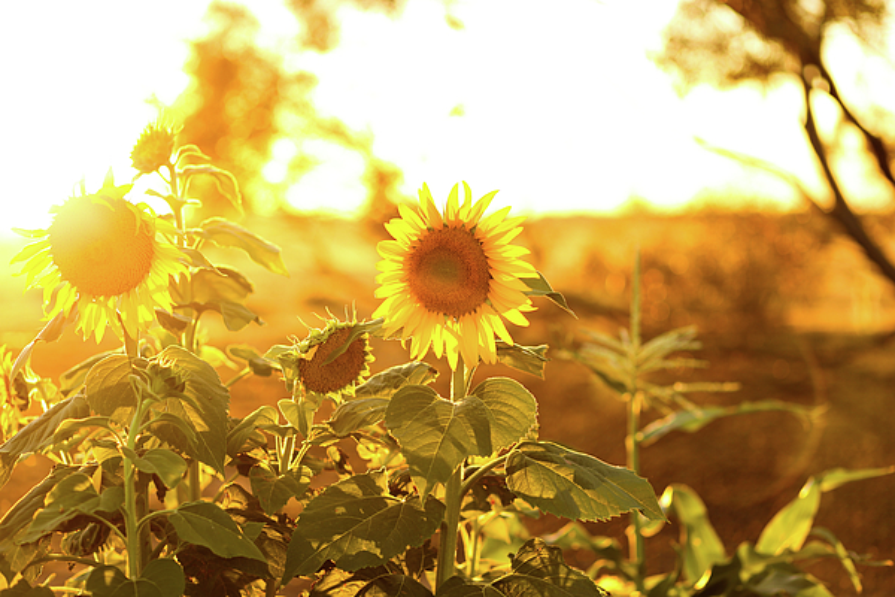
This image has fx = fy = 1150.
Operator: Width across the sunflower center disc at (100,247), please. Round it.
Robot: 0.1 meters
Operator: Give your best guess for how wide the blooming sunflower at (452,278) is.
A: 0.3 meters
B: 0.5 meters
C: 0.1 meters
D: 0.2 meters
Robot: D
Operator: Does a 0.04 meters opening suffice to grasp the green stem at (451,497) across its width?
A: Yes
B: No
Robot: A
Operator: Need depth of the sunflower leaf at (358,526) from the camera.
A: 0.7 meters
B: 3.1 meters
C: 1.2 meters
D: 1.9 meters
Robot: C
